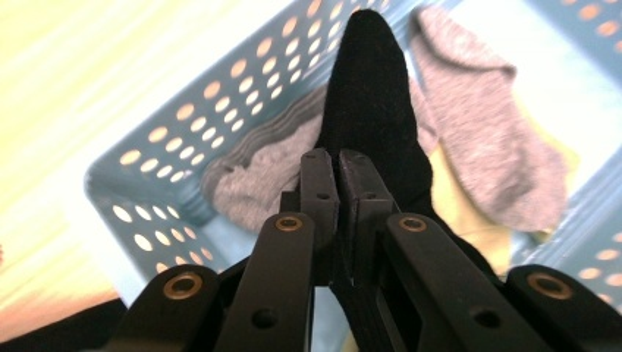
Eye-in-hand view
Question: Quick one: depth of the black sock located at (x=371, y=94) in inches? Answer in a sentence.
Answer: Measured from the camera, the black sock located at (x=371, y=94) is 6.3 inches away.

Question: How far do you reckon the black sock located at (x=371, y=94) is from the blue perforated basket located at (x=182, y=125) in inches? Answer in a sentence.
Answer: The distance from the black sock located at (x=371, y=94) to the blue perforated basket located at (x=182, y=125) is 3.6 inches.

Question: How much is the distance from the point at (x=370, y=123) to the point at (x=515, y=35) in inches? Answer in a sentence.
Answer: The estimated distance from the point at (x=515, y=35) to the point at (x=370, y=123) is 5.3 inches.

Question: When you look at this photo, can you tell me which of the two, the blue perforated basket located at (x=182, y=125) or the point at (x=404, y=336), is positioned farther away from the camera that took it? Answer in a sentence.
Answer: Depth comparison of the blue perforated basket located at (x=182, y=125) and the point at (x=404, y=336): the farther is the blue perforated basket located at (x=182, y=125).

Question: Tell me which of the point at (x=600, y=147) and the point at (x=294, y=272) sits nearer to the lens. Answer in a sentence.
Answer: When the point at (x=600, y=147) and the point at (x=294, y=272) are compared by distance to the camera, the closer is the point at (x=294, y=272).

Question: Along the viewing direction, how far away is the point at (x=476, y=16) in inches? Answer in a sentence.
Answer: Relative to the camera, the point at (x=476, y=16) sits at a depth of 8.4 inches.

